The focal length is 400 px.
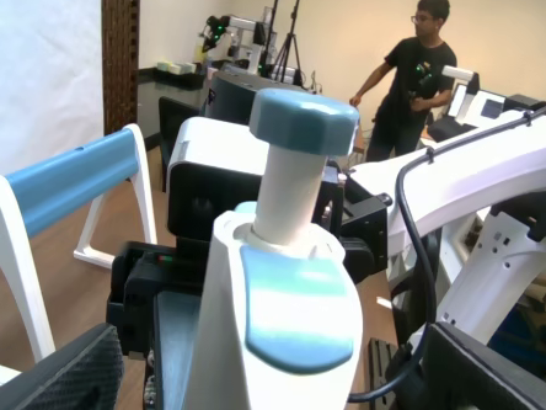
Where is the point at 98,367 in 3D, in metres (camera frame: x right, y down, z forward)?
(-0.039, 0.036, 0.088)

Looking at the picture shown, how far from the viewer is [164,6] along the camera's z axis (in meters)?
2.283

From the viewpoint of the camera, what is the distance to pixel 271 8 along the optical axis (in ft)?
11.746

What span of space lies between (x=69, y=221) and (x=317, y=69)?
334.0cm

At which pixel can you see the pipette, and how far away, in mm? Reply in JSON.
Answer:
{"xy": [283, 283], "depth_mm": 74}

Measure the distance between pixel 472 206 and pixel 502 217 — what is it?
0.111 meters

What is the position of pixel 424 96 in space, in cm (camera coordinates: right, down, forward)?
(94.2, -67.2, 248.5)

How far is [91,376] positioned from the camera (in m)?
0.085

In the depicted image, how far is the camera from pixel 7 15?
2.251 ft

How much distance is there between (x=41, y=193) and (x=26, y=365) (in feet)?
0.816

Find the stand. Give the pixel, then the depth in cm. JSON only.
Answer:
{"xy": [49, 211], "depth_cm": 45.2}

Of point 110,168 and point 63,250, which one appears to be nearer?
point 110,168

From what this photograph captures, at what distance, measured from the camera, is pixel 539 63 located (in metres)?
3.506

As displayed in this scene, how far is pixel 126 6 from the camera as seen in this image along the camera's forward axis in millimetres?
1044

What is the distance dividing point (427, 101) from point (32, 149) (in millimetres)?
2260

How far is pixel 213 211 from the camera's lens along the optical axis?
0.145 m

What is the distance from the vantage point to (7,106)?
0.731 metres

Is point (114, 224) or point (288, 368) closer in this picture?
point (288, 368)

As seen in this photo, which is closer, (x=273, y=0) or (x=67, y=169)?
(x=67, y=169)
